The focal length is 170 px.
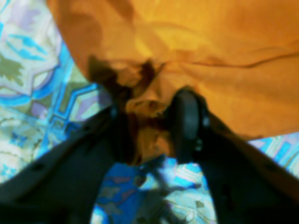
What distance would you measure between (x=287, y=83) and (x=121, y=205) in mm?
133

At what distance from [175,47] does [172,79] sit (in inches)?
0.66

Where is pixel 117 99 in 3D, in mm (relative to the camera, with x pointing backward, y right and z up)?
(-94, -17, 7)

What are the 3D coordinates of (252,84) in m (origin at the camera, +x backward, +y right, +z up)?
(-0.093, 0.059, 0.015)

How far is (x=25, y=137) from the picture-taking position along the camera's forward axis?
0.11 meters

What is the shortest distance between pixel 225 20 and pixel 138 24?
47mm

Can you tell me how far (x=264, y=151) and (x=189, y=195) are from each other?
0.06m

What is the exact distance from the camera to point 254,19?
0.09 metres

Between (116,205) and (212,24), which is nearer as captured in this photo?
(212,24)

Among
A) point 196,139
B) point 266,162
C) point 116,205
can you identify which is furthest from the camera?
point 116,205

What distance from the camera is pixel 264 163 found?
0.195 ft

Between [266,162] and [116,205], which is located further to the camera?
[116,205]

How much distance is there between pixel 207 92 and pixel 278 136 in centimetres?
5.6

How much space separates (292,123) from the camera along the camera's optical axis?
0.323 ft

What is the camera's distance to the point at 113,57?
92 mm

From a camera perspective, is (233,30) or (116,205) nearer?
(233,30)

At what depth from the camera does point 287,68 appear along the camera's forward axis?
90mm

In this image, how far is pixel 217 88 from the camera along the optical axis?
9.6cm

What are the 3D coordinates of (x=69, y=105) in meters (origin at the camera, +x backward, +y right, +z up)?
(-0.101, -0.046, 0.003)

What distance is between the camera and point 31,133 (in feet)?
0.35

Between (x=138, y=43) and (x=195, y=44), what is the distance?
0.100ft

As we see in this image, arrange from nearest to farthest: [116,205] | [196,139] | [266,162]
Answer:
[266,162] < [196,139] < [116,205]

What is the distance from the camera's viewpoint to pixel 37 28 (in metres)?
0.09
